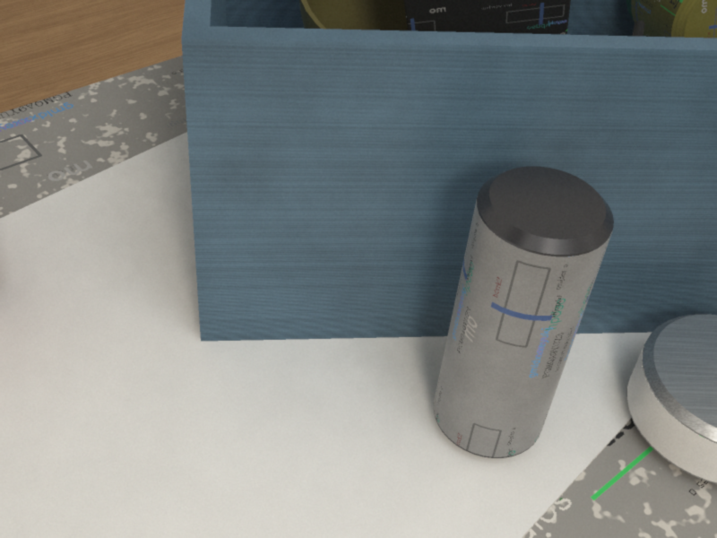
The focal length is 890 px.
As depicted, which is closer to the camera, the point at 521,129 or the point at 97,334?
the point at 521,129

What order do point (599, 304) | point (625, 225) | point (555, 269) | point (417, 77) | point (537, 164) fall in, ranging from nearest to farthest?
point (555, 269), point (417, 77), point (537, 164), point (625, 225), point (599, 304)

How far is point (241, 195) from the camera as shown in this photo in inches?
15.44

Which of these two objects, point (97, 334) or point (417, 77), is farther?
point (97, 334)

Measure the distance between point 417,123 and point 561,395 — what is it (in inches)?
6.41

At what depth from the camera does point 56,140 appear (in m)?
0.573

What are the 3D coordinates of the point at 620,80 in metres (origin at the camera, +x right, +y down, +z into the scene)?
(0.110, -0.079, 0.370)

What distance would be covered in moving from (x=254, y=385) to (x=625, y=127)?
210 millimetres

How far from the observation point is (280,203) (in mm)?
397

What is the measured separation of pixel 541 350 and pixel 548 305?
0.086ft

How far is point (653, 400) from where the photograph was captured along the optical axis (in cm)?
41.1

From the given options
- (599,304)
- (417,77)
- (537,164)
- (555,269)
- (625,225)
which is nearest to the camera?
(555,269)

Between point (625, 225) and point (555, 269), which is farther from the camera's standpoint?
point (625, 225)

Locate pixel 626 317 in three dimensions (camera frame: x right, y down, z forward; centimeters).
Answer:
(14.3, 2.6, 47.3)

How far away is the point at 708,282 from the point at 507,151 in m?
0.148

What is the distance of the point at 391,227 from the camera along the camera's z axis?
0.413m

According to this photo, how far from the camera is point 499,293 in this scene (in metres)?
0.344

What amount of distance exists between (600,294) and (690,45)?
0.141 meters

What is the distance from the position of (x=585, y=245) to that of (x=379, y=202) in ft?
0.355

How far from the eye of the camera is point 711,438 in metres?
0.392

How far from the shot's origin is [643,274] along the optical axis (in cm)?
45.2

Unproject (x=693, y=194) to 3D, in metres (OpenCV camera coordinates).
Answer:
(0.158, -0.035, 0.418)

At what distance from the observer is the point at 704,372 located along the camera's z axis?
416 millimetres
